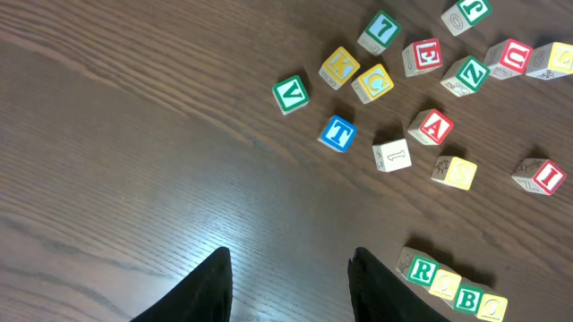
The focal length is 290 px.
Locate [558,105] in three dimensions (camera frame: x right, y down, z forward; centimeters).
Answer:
(32.4, -6.7, 34.6)

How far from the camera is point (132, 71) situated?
0.325m

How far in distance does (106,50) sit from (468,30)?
416 millimetres

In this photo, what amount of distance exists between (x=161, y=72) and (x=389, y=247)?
0.335 metres

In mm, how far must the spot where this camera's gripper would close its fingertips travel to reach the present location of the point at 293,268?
267

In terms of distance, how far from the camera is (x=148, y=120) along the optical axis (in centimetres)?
32.8

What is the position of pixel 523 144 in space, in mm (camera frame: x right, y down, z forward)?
(283, -21, 347)

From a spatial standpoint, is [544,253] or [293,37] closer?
[293,37]

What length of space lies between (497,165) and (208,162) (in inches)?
13.53

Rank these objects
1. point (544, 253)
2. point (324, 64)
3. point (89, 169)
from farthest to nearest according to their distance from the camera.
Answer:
point (544, 253) > point (89, 169) > point (324, 64)

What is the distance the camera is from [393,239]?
1.140 ft

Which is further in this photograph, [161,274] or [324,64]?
[161,274]

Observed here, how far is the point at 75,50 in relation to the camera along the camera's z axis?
32.1 centimetres

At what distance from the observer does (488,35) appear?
13.32 inches

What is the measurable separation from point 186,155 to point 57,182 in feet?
0.493

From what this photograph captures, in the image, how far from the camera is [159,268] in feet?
1.110

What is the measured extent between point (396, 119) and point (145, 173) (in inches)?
11.65

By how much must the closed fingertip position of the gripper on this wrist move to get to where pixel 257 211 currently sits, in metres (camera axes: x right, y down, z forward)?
(-0.035, 0.024, 0.244)

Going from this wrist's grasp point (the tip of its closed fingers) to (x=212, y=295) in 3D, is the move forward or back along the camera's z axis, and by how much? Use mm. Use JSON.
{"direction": "back", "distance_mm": 21}

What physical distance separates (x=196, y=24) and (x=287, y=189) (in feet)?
0.699

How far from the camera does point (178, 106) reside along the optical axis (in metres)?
0.329

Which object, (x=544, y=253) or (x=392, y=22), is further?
(x=544, y=253)

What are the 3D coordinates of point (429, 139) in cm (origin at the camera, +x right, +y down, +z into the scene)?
(15.4, -2.4, 31.8)

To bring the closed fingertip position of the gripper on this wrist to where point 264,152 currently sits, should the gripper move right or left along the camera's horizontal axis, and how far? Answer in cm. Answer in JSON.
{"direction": "left", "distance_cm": 2.7}

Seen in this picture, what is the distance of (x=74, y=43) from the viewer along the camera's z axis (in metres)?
0.321

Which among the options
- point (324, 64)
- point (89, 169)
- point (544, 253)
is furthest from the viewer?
point (544, 253)

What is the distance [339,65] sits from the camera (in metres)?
0.304
